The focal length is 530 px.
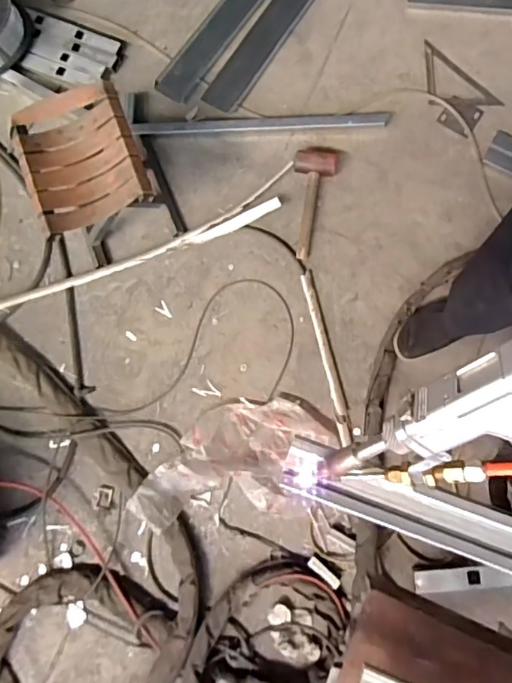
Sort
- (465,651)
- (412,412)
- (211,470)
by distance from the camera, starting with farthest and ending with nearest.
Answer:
(211,470)
(465,651)
(412,412)

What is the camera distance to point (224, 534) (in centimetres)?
129.0

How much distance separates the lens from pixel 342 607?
3.953 feet

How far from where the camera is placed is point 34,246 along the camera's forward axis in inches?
55.25

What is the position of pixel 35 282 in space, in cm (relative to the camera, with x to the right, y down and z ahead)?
(-55.0, -16.6, 139.8)

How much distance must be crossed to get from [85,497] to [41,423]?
19.6cm

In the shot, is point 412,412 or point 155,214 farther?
point 155,214

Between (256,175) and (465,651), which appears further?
(256,175)

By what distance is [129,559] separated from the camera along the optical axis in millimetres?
1289

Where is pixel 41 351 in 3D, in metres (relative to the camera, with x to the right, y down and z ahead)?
(-0.513, 0.004, 1.377)

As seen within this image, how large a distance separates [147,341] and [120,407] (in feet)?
0.532

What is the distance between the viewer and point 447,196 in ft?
4.205

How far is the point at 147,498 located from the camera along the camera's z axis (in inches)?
51.32

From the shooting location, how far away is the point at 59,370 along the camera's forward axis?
1.358 meters

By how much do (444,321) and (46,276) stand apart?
993 mm

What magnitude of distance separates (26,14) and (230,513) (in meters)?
1.462

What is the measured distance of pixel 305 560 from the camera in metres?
1.267

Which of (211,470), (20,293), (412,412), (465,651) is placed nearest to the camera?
(412,412)

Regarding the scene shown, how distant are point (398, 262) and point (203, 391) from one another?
57.1 cm

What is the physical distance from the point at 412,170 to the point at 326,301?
0.417 metres

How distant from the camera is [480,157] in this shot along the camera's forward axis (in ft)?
4.136

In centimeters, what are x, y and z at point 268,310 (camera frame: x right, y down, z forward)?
(3.6, -8.7, 129.5)

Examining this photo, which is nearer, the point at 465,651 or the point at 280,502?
the point at 465,651
